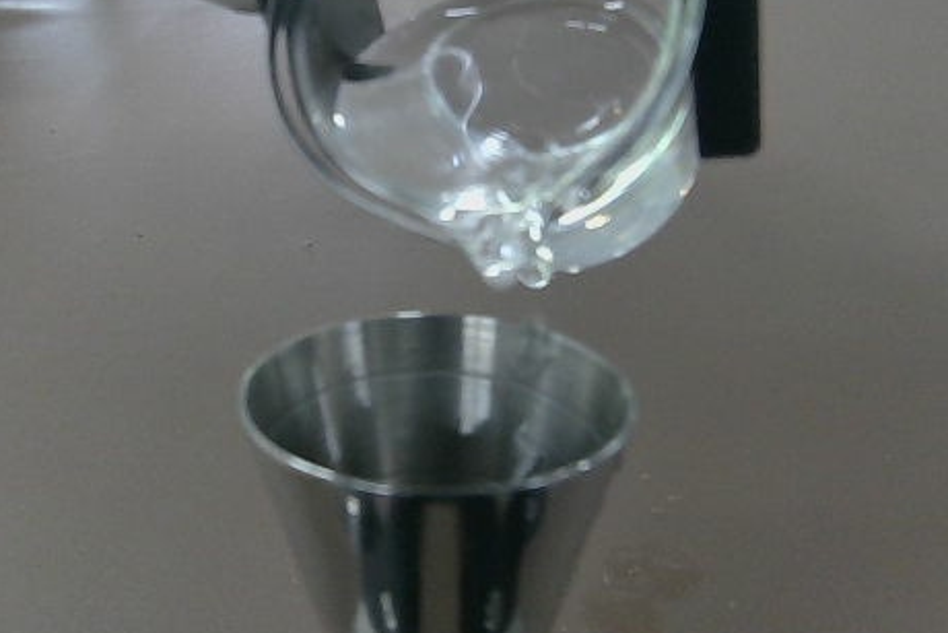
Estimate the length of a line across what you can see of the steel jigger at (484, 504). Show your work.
Physical span ≈ 3.9 cm
Edges: (275, 504), (602, 504)
Apparent span = 602 − 275 = 327 px
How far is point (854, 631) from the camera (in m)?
0.278
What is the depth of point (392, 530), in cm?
10.2
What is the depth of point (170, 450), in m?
0.372
